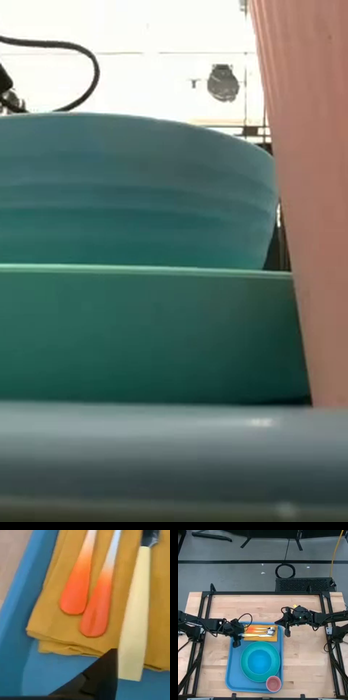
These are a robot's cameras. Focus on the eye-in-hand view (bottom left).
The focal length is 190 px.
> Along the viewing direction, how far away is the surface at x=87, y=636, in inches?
The depth is 5.6 in.
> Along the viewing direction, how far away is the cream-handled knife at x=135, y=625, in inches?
The depth is 5.3 in.
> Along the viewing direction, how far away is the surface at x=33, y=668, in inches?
The depth is 5.9 in.
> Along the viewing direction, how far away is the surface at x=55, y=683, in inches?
The depth is 5.6 in.
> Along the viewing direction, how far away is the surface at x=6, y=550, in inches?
The depth is 7.6 in.
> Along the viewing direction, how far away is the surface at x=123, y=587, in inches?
The depth is 5.9 in.
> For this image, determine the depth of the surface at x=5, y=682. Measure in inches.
It's roughly 5.5 in from the lens.
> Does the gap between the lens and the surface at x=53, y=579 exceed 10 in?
No
